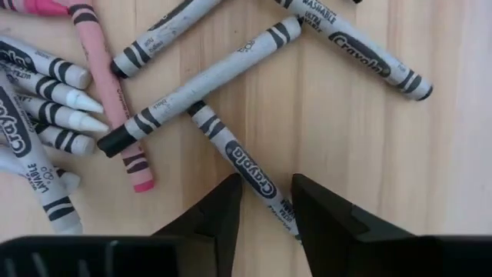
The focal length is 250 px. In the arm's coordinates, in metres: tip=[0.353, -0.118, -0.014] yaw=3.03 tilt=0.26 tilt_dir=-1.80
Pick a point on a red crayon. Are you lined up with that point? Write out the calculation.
Red crayon: pixel (141, 176)
Spot straight below the gripper: (269, 181)
Offset right in the picture ≈ -0.049 m
Offset up in the picture ≈ 0.007 m
Picture right, in the arm's axes = (cos(yaw), sin(yaw)) = (cos(3.03), sin(3.03)) = (-0.994, 0.111)
Picture up, in the arm's axes = (-sin(yaw), cos(yaw)) = (-0.111, -0.994)
Move = offset right × picture right + offset up × picture up = -0.049 × (-0.994, 0.111) + 0.007 × (-0.111, -0.994) = (0.048, -0.012) m
Target = tip + move = (0.353, -0.118) + (0.048, -0.012) = (0.401, -0.130) m
Length of the move = √(0.048² + (-0.012)²) = 0.049 m
Lined up (within 0.02 m)? 0.049 ≥ 0.02, so no
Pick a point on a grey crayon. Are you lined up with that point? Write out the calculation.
Grey crayon: pixel (327, 22)
Spot straight below the gripper: (269, 181)
Offset right in the picture ≈ 0.019 m
Offset up in the picture ≈ 0.064 m
Picture right, in the arm's axes = (cos(yaw), sin(yaw)) = (cos(3.03), sin(3.03)) = (-0.994, 0.111)
Picture up, in the arm's axes = (-sin(yaw), cos(yaw)) = (-0.111, -0.994)
Move = offset right × picture right + offset up × picture up = 0.019 × (-0.994, 0.111) + 0.064 × (-0.111, -0.994) = (-0.026, -0.062) m
Target = tip + move = (0.353, -0.118) + (-0.026, -0.062) = (0.327, -0.180) m
Length of the move = √((-0.026)² + (-0.062)²) = 0.067 m
Lined up (within 0.02 m)? 0.067 ≥ 0.02, so no
